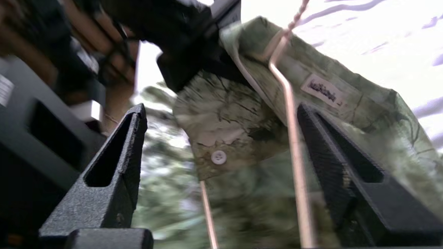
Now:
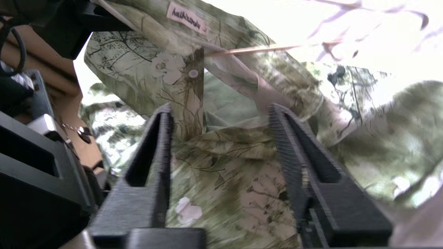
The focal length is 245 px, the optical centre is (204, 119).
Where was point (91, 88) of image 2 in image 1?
[146, 89]
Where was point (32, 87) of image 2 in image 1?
[95, 70]
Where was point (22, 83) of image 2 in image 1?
[87, 64]
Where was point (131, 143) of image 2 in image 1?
[161, 163]
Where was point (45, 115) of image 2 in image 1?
[93, 101]
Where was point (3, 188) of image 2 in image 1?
[18, 171]
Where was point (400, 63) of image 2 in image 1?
out of view
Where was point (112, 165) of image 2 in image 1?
hidden
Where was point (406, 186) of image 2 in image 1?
out of view
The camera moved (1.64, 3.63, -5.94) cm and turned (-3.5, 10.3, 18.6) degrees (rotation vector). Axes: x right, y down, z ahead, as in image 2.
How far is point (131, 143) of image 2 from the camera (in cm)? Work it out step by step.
Match in image 1: (161, 163)
Lens distortion: small
With the camera's turn undone = (161, 163) rotated by (3.5, -10.3, -18.6) degrees = (130, 168)
Disparity in y = 168 − 143 = 25 px
Pixels from centre = 168 − 119 = 49 px
Depth = (focal length × move down − pixels from centre × move ahead) / disparity = (245 × 3.63 − 49 × (-5.94)) / 25 = (889.35 − (-291.06)) / 25 = 1180.41 / 25 = 47.2 cm
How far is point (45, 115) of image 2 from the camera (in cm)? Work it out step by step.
Match in image 1: (93, 101)
Lens distortion: small
With the camera's turn undone = (93, 101) rotated by (3.5, -10.3, -18.6) degrees = (32, 131)
Disparity in y = 131 − 115 = 16 px
Pixels from centre = 131 − 119 = 12 px
Depth = (focal length × move down − pixels from centre × move ahead) / disparity = (245 × 3.63 − 12 × (-5.94)) / 16 = (889.35 − (-71.28)) / 16 = 960.63 / 16 = 60.0 cm
